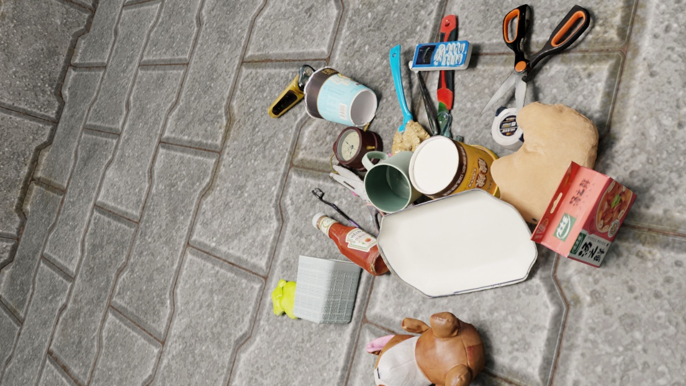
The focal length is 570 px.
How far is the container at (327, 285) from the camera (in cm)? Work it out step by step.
Opposite edges: (330, 259), (322, 323)
Real span ≈ 11.8 cm
Apparent span = √((330 - 322)² + (323 - 259)²) = 64 px
Depth = focal length · real span / apparent span = 570 · 11.8 / 64 = 105.1 cm
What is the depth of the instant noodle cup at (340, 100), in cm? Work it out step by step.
Opposite edges: (304, 87), (376, 111)
Real span ≈ 15.1 cm
Apparent span = √((376 - 304)² + (111 - 87)²) = 76 px
Depth = focal length · real span / apparent span = 570 · 15.1 / 76 = 113.2 cm
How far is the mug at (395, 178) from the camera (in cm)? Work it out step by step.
Opposite edges: (384, 152), (384, 213)
Real span ≈ 10.1 cm
Apparent span = 213 - 152 = 61 px
Depth = focal length · real span / apparent span = 570 · 10.1 / 61 = 94.4 cm
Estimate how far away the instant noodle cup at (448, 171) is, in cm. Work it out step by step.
Opposite edges: (410, 159), (496, 159)
Real span ≈ 13.5 cm
Apparent span = 496 - 410 = 86 px
Depth = focal length · real span / apparent span = 570 · 13.5 / 86 = 89.5 cm
